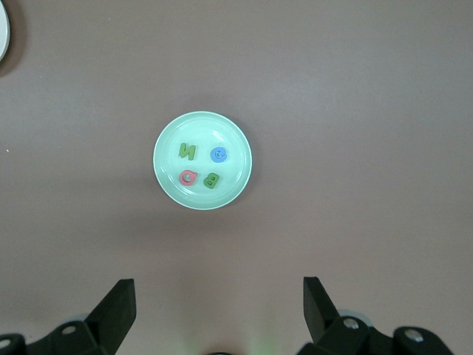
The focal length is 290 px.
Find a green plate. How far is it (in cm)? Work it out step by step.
Location: (202, 151)
Edges: (154, 160), (251, 160)
Span in pixels = 251 - 154 = 97 px
Actual span ≈ 19.7 cm
Distance from the camera = focal length · actual span / span in pixels = 290 · 19.7 / 97 = 58.9 cm
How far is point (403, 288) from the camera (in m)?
0.630
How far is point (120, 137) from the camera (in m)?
0.596
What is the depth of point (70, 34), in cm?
56.5
